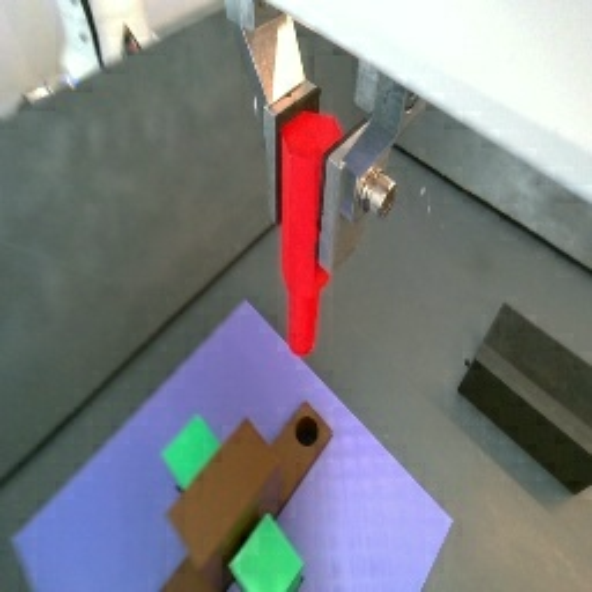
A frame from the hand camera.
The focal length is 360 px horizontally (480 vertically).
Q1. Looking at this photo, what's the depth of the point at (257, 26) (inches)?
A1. 4.6 inches.

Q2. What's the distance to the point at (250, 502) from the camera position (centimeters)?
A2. 20.2 centimeters.

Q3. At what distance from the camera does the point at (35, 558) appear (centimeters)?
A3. 25.4 centimeters.

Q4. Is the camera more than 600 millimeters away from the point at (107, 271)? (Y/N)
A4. N.

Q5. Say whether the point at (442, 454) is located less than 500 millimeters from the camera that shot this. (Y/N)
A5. Y.

